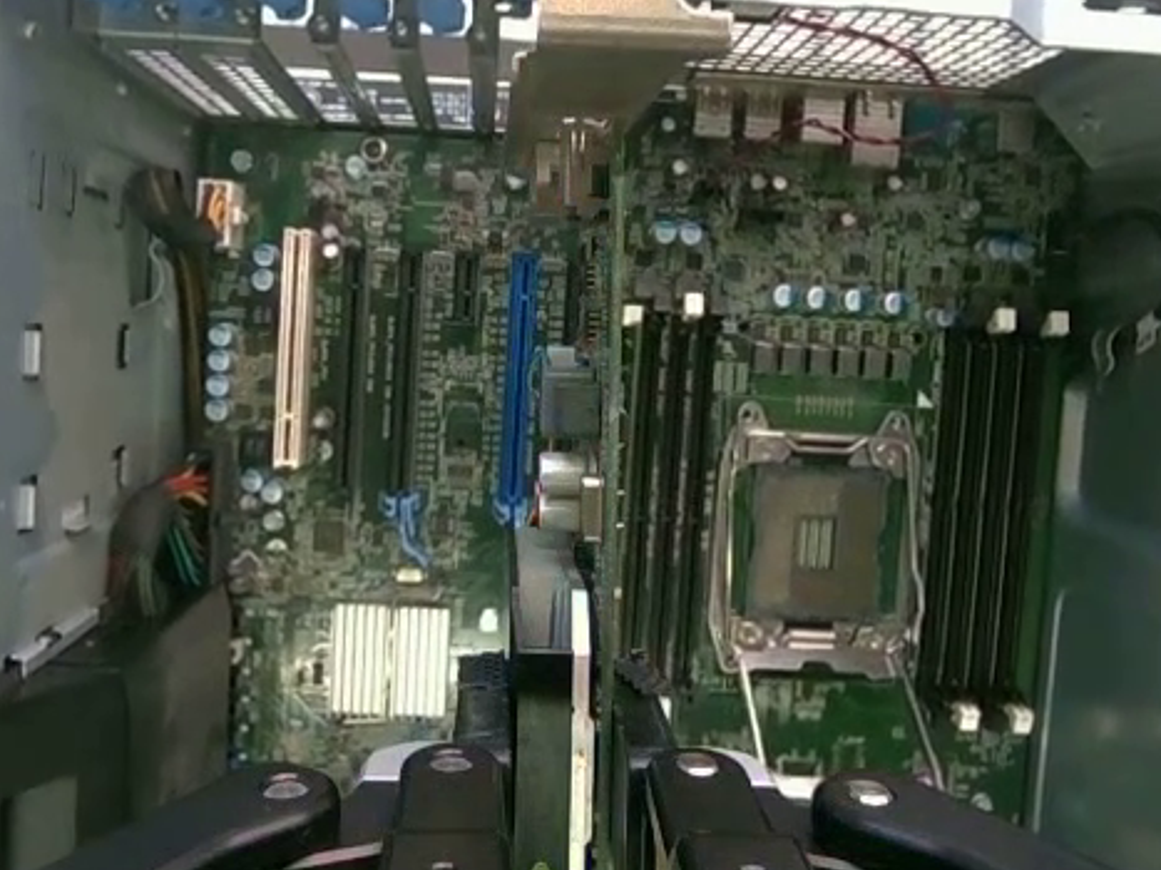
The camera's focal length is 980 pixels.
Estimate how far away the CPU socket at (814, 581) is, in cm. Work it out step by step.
Real size ≈ 8.6 cm
Opposite edges: (812, 665), (820, 434)
Apparent size = sqrt((820 - 812)^2 + (665 - 434)^2) = 231 px
Distance = focal length * real size / apparent size = 980 * 8.6 / 231 = 36.5 cm
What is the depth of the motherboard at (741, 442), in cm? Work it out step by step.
Real size ≈ 31.4 cm
Opposite edges: (208, 413), (1047, 460)
Apparent size = sqrt((1047 - 208)^2 + (460 - 413)^2) = 840 px
Distance = focal length * real size / apparent size = 980 * 31.4 / 840 = 36.6 cm
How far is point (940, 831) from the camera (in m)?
0.093
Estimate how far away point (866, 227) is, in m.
0.364
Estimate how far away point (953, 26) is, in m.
0.265
